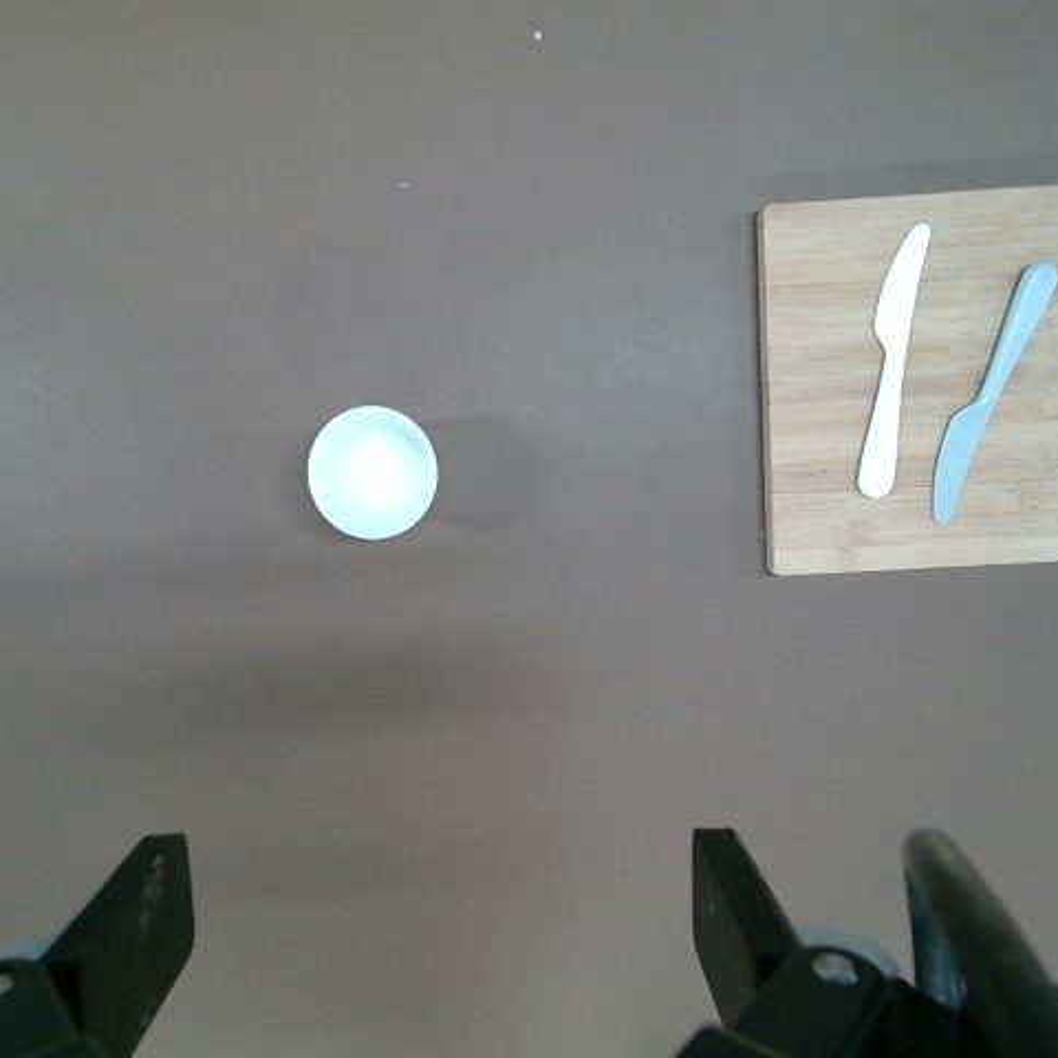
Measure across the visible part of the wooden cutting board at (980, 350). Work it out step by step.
Physical span: about 23.8 cm
Edges: (973, 192), (991, 562)
Span in the image = sqrt((991 - 973)^2 + (562 - 192)^2) = 370 px
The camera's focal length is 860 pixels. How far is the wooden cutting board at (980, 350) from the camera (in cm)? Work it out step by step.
Depth = focal length * physical span / span in the image = 860 * 23.8 / 370 = 55.3 cm
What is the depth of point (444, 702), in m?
0.59
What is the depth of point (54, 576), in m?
0.59
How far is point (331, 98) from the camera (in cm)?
55.2
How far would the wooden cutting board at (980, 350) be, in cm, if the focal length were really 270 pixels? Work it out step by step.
Depth = focal length * physical span / span in the image = 270 * 23.8 / 370 = 17.4 cm
